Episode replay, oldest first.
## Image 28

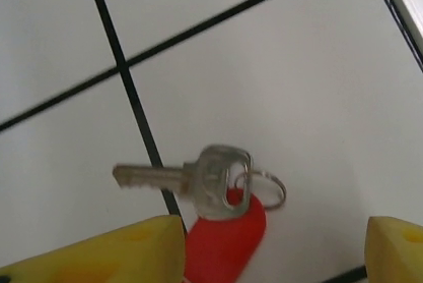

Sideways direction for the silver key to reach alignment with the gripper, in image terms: right.
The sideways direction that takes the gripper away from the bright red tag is right.
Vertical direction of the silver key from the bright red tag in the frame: up
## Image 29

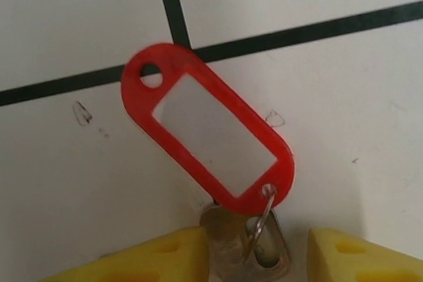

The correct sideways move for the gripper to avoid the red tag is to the right.
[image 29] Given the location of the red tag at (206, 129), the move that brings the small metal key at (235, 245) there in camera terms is 0.006 meters left, 0.030 meters up and 0.005 meters back.
